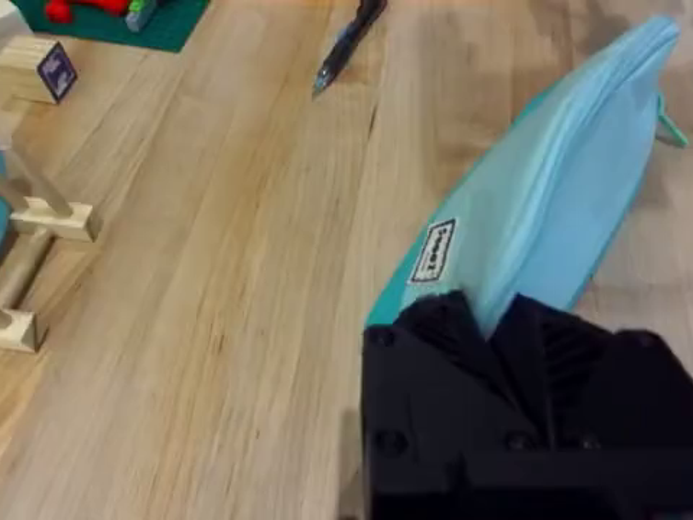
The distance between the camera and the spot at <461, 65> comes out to 37.4 cm.
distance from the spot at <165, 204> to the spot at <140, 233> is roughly 2.3 cm
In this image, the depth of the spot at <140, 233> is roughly 30.1 cm.
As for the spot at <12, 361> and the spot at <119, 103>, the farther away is the spot at <119, 103>.
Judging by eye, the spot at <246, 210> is 30.9 cm from the camera.
